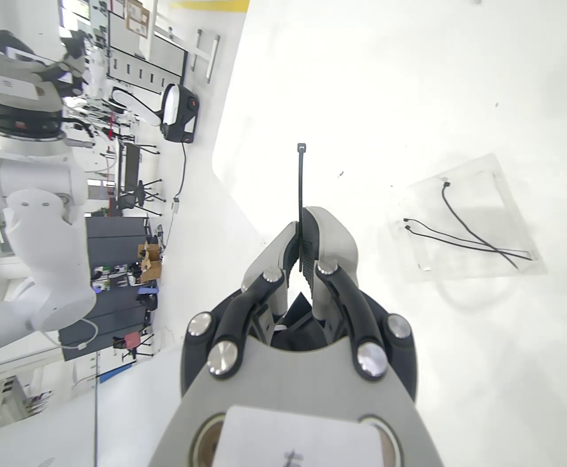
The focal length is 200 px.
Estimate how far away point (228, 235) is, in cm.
200.0
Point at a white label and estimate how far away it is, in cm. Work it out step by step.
Pixel: (254, 437)
Edges: (220, 436), (379, 436)
Apparent span = 379 - 220 = 159 px
Physical span ≈ 3.5 cm
Depth = focal length * physical span / apparent span = 200 * 3.5 / 159 = 4.4 cm
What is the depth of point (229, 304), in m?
0.075
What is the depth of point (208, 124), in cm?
232.2
